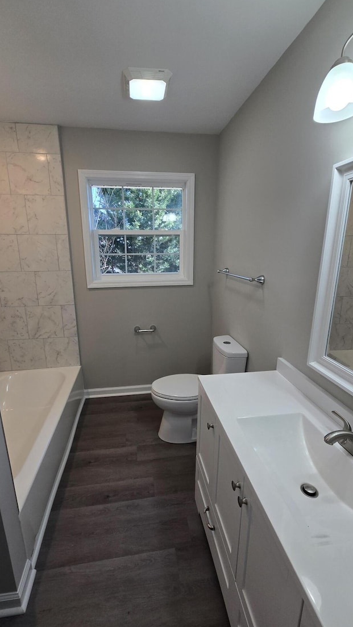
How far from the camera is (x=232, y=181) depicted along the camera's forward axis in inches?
83.9

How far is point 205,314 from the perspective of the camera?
2792mm

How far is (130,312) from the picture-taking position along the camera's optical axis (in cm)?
267

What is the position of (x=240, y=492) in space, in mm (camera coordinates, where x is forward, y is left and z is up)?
(939, -210, -587)

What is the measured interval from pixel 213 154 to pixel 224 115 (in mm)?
418

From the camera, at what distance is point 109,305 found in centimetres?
262

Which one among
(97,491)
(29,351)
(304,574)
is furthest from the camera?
(29,351)

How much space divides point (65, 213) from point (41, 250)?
14.2 inches

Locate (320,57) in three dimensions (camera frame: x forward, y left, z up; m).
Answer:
(1.15, -0.57, 1.01)

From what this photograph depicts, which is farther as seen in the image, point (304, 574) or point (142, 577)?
point (142, 577)

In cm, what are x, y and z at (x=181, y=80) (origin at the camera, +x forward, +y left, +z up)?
(161, -3, 129)

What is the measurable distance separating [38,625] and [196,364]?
6.77 feet

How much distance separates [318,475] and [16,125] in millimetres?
2823

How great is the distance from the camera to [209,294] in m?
2.74

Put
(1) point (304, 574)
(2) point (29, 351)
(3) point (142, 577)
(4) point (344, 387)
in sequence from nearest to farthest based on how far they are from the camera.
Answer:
(1) point (304, 574) → (4) point (344, 387) → (3) point (142, 577) → (2) point (29, 351)

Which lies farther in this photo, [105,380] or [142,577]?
[105,380]

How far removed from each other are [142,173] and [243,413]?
2.07 m

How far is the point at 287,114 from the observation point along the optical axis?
4.54 ft

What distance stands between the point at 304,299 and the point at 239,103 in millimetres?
1419

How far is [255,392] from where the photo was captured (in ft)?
4.35

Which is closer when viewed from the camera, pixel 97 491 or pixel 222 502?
pixel 222 502

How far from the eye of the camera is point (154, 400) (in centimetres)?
208

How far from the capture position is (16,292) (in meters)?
2.43
